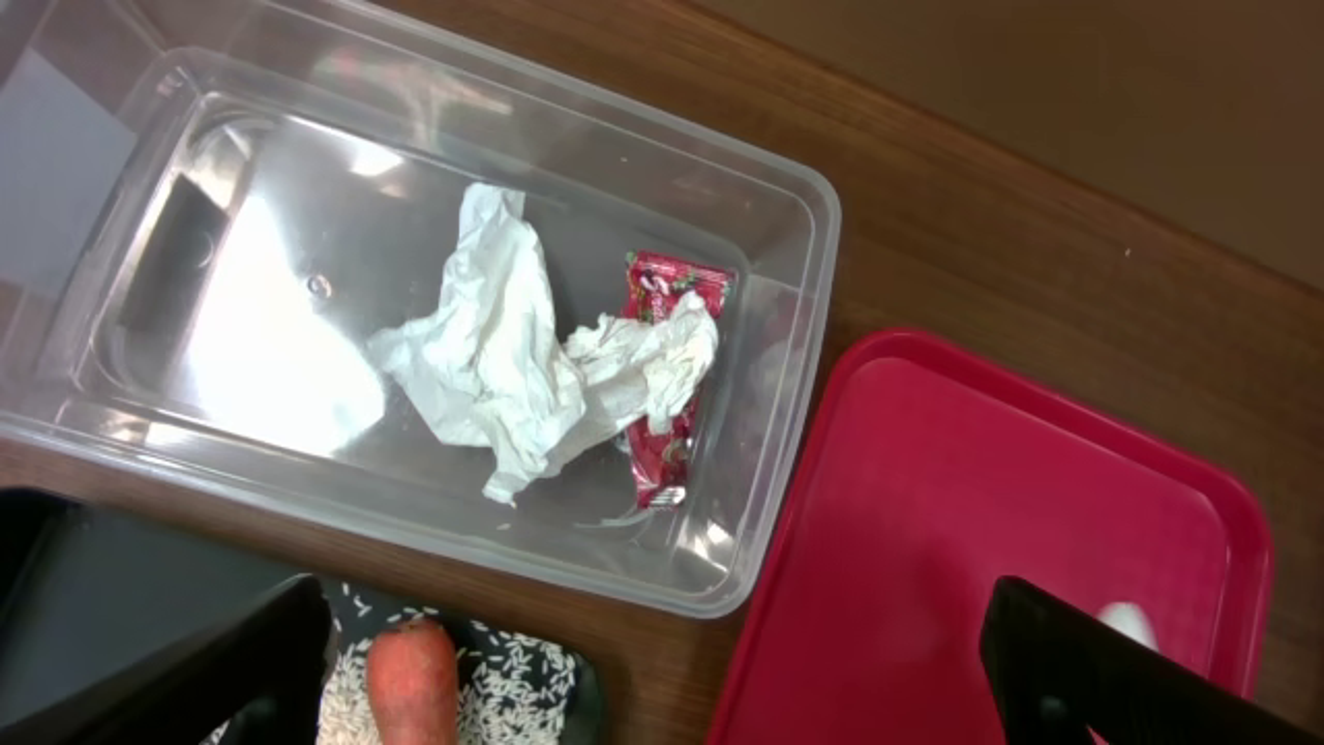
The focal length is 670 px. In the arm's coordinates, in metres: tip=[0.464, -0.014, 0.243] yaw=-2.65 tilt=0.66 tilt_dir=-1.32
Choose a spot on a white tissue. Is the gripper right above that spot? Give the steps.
White tissue: pixel (512, 394)
Where the gripper would land: (567, 528)
Gap right in the picture ≈ -0.030 m
Gap up in the picture ≈ 0.061 m
Picture right, in the arm's axes = (cos(yaw), sin(yaw)) = (cos(-2.65), sin(-2.65)) = (-0.882, -0.472)
Picture up, in the arm's axes = (-sin(yaw), cos(yaw)) = (0.472, -0.882)
Move = gap right × picture right + gap up × picture up = -0.030 × (-0.882, -0.472) + 0.061 × (0.472, -0.882) = (0.055, -0.040) m
Target = tip + move = (0.464, -0.014) + (0.055, -0.040) = (0.519, -0.054) m
Distance to move = √(0.055² + (-0.040)²) = 0.068 m
Lined up (within 0.02 m)? 0.068 ≥ 0.02, so no
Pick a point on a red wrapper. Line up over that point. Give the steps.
Red wrapper: pixel (665, 278)
Where the gripper would land: (567, 528)
Gap right in the picture ≈ 0.044 m
Gap up in the picture ≈ 0.127 m
Picture right, in the arm's axes = (cos(yaw), sin(yaw)) = (cos(-2.65), sin(-2.65)) = (-0.882, -0.472)
Picture up, in the arm's axes = (-sin(yaw), cos(yaw)) = (0.472, -0.882)
Move = gap right × picture right + gap up × picture up = 0.044 × (-0.882, -0.472) + 0.127 × (0.472, -0.882) = (0.021, -0.133) m
Target = tip + move = (0.464, -0.014) + (0.021, -0.133) = (0.485, -0.147) m
Distance to move = √(0.021² + (-0.133)²) = 0.135 m
Lined up before moving (within 0.02 m)? 0.135 ≥ 0.02, so no
